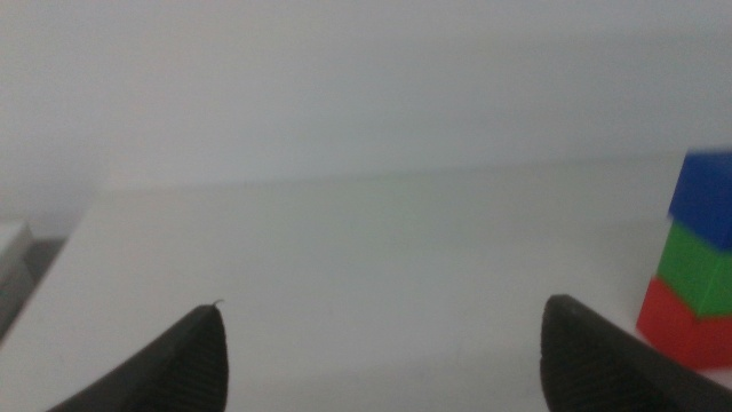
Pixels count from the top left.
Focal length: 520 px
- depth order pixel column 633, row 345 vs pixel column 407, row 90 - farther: Pixel column 407, row 90.
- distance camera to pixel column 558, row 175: 63 centimetres.
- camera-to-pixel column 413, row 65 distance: 61 centimetres.
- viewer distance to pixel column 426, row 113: 65 centimetres.
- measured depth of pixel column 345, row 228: 54 centimetres.
